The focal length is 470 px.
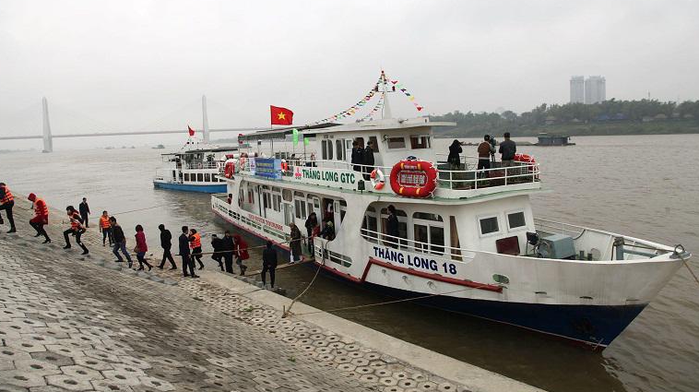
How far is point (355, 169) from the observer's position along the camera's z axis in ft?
40.3

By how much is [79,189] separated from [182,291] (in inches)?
1683

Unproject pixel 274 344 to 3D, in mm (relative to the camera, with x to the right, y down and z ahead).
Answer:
(-1323, 2617, 8285)

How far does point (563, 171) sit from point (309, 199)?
35.7m

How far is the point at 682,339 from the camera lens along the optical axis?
33.7 feet

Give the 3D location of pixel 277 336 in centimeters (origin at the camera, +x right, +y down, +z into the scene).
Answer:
(-135, 262, 878)

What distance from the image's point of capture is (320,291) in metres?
13.1

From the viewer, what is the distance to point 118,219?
2838 centimetres

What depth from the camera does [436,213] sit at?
1039 cm

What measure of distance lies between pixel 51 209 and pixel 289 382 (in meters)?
28.9

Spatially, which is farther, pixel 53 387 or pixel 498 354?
pixel 498 354

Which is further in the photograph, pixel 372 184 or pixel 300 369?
pixel 372 184

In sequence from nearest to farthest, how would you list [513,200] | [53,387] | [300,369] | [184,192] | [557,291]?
[53,387], [300,369], [557,291], [513,200], [184,192]

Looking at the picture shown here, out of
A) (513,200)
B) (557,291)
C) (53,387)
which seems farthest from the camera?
(513,200)

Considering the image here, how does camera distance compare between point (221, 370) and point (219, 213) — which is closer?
point (221, 370)

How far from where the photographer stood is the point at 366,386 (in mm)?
6892

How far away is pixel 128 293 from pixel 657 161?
165 ft

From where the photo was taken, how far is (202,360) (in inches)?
256

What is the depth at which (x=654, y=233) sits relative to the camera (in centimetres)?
1959

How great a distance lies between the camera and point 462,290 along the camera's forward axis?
9697 millimetres

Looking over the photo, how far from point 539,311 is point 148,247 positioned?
15005mm

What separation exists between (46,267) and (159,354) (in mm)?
5062

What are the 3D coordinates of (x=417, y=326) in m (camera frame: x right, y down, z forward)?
(1.53, 2.93, 10.57)
